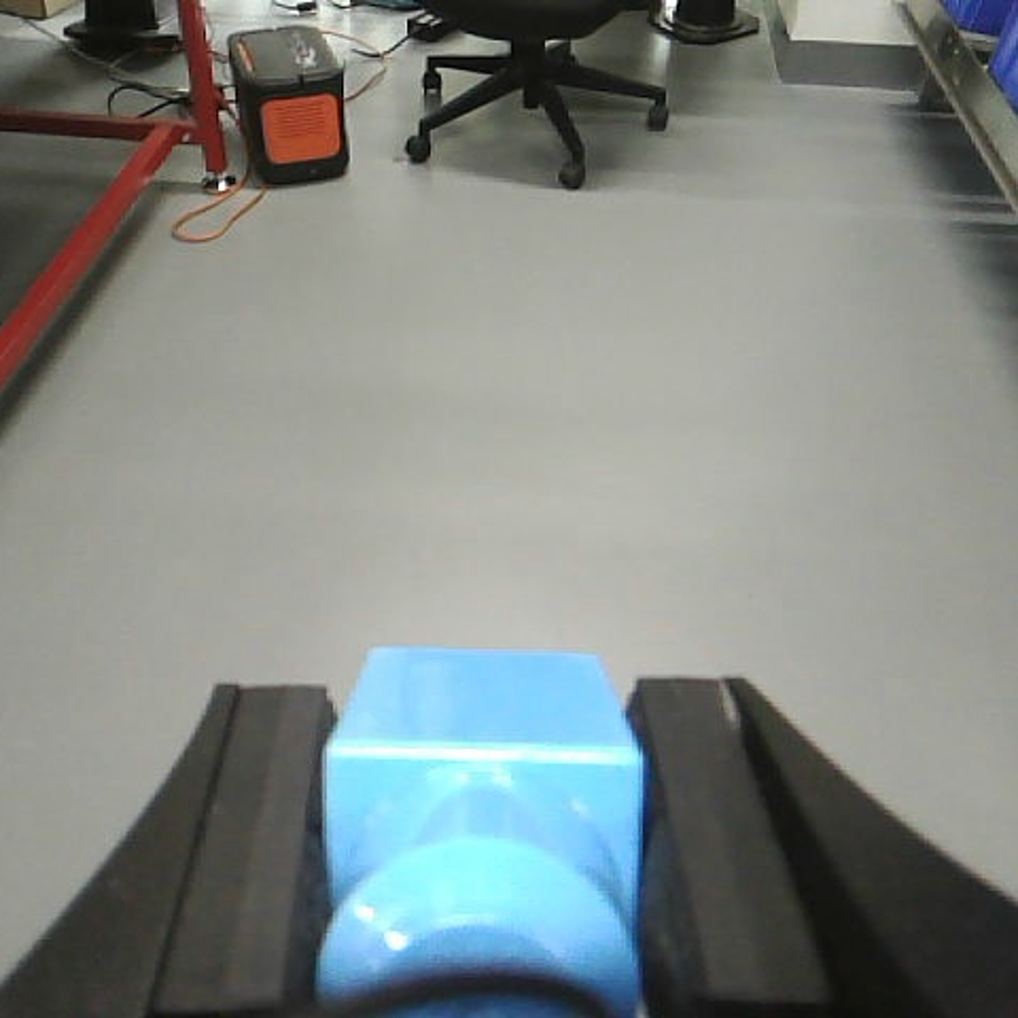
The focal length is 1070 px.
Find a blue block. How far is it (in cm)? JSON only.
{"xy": [484, 768], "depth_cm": 10.6}
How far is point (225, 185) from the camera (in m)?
2.37
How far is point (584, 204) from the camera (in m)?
2.34
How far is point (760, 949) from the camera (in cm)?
8.7
